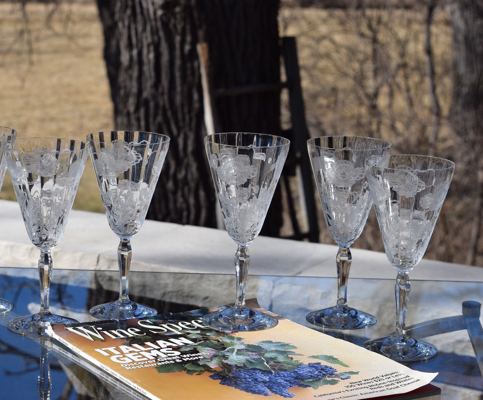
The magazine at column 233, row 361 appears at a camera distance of 34 inches.
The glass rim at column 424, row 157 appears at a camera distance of 36 inches.
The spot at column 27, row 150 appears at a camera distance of 37 inches.
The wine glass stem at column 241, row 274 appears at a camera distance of 39 inches.
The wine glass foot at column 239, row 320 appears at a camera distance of 38 inches.
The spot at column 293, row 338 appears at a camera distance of 36 inches.
